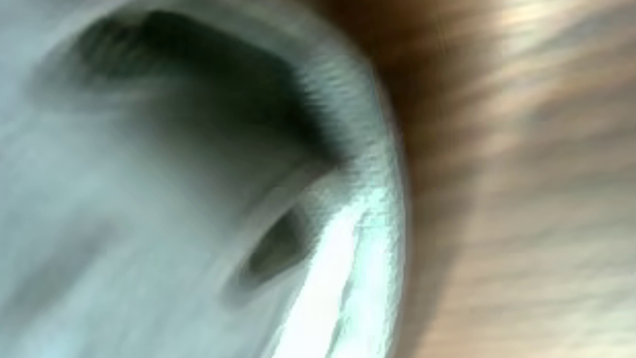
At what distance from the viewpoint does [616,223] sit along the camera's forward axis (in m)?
0.135

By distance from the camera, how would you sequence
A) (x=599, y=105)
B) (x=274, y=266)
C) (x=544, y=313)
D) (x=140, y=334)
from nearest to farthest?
(x=599, y=105) < (x=544, y=313) < (x=274, y=266) < (x=140, y=334)

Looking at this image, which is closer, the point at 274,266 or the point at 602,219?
the point at 602,219

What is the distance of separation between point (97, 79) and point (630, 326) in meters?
0.143

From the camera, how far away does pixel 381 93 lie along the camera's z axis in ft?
0.483

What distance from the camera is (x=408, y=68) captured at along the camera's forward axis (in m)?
0.142

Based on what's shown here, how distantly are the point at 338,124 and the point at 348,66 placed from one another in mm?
14

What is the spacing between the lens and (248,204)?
162 millimetres

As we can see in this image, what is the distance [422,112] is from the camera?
145mm

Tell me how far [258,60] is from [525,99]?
62mm

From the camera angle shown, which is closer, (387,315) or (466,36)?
(466,36)

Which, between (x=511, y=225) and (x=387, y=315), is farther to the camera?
(x=387, y=315)

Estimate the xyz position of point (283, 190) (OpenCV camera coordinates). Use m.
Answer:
(-0.008, 0.003, 0.158)

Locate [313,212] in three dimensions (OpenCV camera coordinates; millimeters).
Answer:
(-1, 8, 162)

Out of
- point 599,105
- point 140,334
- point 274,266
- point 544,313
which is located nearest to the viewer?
point 599,105

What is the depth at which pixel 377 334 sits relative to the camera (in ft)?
0.557

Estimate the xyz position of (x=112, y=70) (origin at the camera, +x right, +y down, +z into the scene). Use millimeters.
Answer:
(-51, -27, 173)

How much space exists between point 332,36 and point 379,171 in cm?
3.2

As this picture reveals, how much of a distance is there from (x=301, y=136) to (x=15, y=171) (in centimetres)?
10.3

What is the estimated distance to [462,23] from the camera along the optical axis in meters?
0.133

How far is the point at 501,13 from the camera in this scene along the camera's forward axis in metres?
0.128

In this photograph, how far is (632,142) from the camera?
0.416ft
